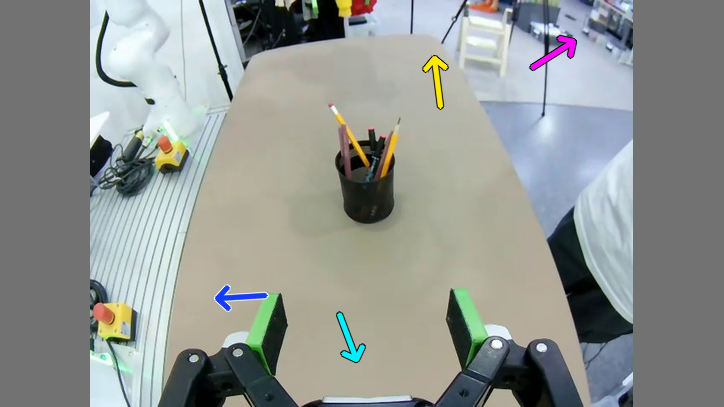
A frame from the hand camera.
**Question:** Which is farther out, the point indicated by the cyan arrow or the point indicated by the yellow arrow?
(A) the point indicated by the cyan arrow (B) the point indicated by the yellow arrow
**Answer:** (B) the point indicated by the yellow arrow

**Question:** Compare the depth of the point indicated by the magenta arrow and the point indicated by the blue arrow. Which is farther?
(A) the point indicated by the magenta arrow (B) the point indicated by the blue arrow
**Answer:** (A) the point indicated by the magenta arrow

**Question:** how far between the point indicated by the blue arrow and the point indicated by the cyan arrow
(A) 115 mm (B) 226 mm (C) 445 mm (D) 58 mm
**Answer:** (B) 226 mm

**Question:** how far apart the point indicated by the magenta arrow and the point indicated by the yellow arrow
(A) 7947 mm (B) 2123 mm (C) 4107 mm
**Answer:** (C) 4107 mm

